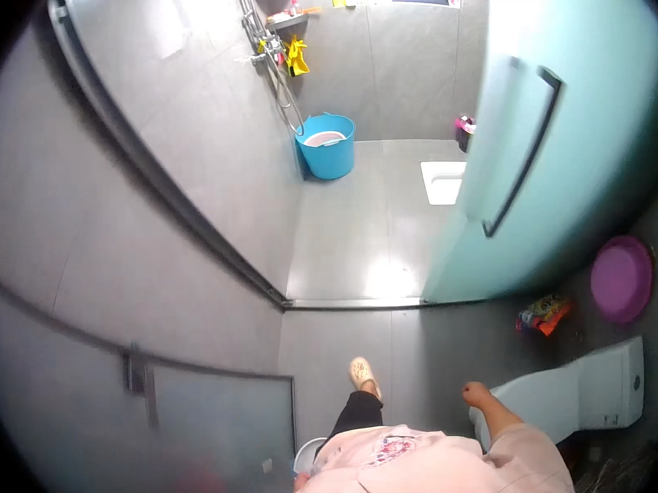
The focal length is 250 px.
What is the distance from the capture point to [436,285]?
98.6 centimetres

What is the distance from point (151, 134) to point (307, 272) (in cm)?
110.0

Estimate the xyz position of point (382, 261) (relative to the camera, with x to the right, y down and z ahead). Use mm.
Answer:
(304, 84, 1418)

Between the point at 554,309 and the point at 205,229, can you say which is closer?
the point at 205,229

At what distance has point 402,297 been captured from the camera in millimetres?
1290

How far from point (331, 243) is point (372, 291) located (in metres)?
0.378

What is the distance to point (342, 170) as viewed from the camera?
1.753m

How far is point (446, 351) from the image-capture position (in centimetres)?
109.5

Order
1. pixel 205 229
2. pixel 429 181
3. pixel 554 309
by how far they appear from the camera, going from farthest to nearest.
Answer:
pixel 429 181 → pixel 554 309 → pixel 205 229

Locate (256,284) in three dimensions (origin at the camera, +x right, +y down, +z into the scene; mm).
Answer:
(-312, 162, 1051)

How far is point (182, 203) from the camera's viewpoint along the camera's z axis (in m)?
0.606

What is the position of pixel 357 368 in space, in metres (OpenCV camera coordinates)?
(0.128, 0.573, 1.087)

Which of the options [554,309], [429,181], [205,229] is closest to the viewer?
[205,229]

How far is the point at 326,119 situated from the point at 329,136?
0.483 ft

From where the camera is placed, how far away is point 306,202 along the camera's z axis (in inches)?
67.18

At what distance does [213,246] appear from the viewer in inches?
30.10

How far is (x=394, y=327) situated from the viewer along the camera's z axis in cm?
122.7

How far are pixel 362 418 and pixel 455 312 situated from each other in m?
0.812

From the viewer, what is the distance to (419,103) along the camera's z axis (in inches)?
63.94

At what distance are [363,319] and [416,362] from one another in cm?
36.2

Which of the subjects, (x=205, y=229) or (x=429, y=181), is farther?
(x=429, y=181)

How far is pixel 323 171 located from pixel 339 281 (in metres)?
0.808
